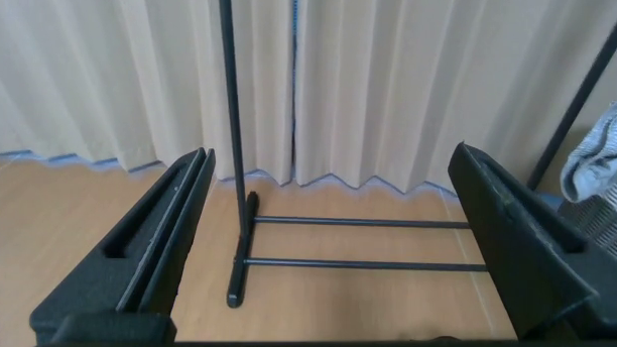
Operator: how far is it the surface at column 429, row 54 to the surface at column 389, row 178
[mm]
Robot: 431 millimeters
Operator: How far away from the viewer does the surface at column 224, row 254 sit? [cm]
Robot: 92.4 centimeters
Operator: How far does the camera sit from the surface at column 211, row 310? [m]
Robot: 0.797 meters
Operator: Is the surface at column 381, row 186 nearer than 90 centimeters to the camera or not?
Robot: no
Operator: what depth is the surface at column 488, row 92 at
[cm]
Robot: 91.4 centimeters
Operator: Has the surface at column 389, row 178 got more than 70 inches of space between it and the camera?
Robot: no
